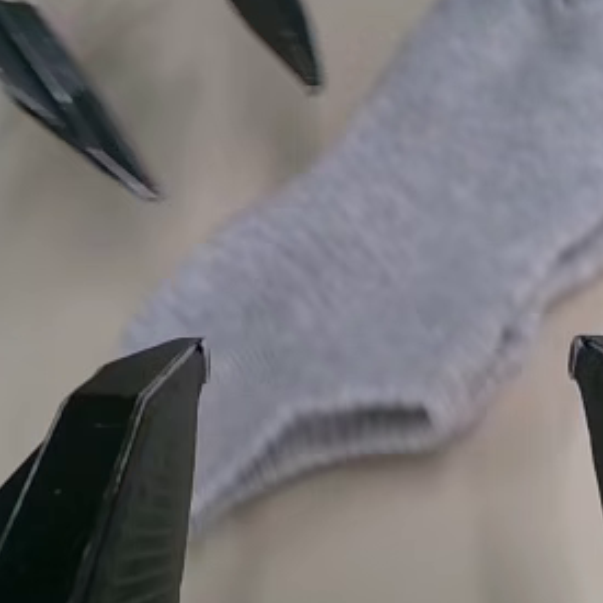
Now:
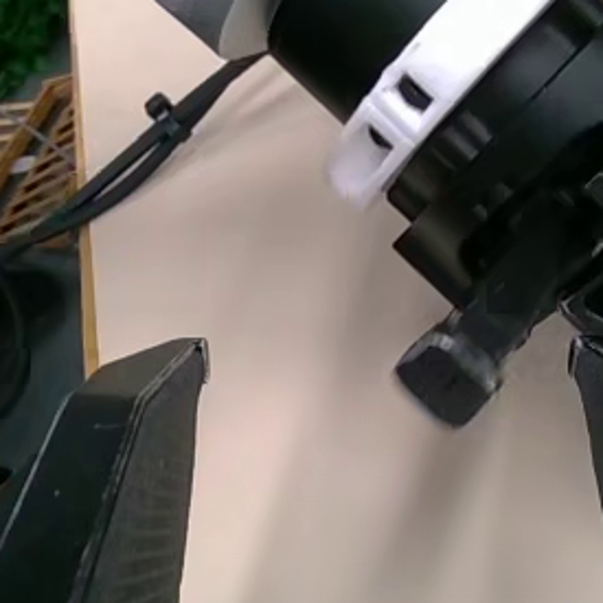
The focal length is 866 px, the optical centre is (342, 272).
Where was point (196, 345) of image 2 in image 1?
on the gripper
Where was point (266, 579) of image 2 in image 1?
out of view
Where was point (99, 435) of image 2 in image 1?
on the gripper
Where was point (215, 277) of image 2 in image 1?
out of view
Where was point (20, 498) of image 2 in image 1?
on the gripper
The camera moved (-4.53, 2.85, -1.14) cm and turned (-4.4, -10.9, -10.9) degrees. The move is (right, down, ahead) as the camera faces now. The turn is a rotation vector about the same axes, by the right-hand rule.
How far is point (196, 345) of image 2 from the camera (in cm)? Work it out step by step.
Match in image 1: it moves with the camera, so can't triangulate
Depth by eye ≈ 11.8 cm
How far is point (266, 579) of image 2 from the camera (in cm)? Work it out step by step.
Match in image 1: out of view, so can't triangulate
Depth by eye ≈ 18.8 cm
